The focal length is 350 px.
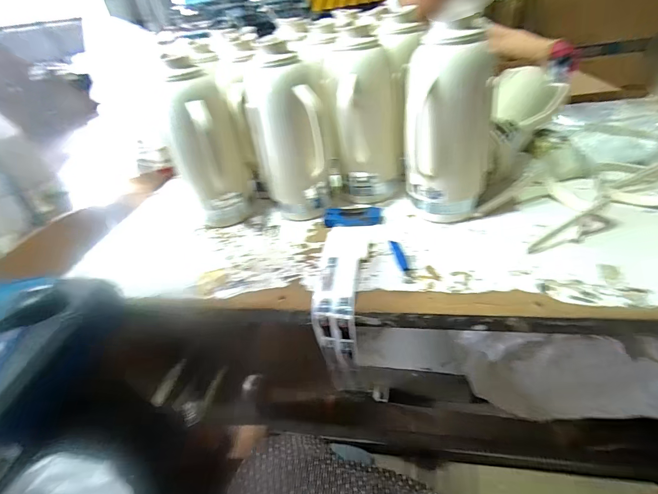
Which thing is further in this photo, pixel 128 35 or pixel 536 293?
pixel 128 35

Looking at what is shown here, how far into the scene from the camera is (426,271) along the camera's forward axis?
2.093ft

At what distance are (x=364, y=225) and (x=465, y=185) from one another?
223mm

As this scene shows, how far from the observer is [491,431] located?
917 mm

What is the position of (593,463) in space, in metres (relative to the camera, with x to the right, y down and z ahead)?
(0.633, 0.518, 0.826)

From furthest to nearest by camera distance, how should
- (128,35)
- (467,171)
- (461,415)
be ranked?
(128,35), (461,415), (467,171)

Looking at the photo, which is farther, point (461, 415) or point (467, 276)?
point (461, 415)

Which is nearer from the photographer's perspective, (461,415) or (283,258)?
(283,258)

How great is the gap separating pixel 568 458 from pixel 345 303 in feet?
2.429

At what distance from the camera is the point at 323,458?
44.7cm

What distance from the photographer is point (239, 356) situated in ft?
4.335

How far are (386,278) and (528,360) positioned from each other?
39.6 centimetres

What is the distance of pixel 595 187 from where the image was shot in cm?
69.1

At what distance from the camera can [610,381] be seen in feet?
2.296

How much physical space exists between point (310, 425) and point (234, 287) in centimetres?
47.1

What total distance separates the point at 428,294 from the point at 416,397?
0.555m

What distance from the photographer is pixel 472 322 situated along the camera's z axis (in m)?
0.571

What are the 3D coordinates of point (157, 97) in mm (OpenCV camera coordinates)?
(-840, -730, 1693)

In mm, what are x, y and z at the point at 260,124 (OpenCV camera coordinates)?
(-143, -254, 719)

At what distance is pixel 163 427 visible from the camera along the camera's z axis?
3.306 ft

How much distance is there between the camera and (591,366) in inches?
28.00

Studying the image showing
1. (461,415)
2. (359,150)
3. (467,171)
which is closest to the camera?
(467,171)

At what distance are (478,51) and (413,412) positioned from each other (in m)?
0.908
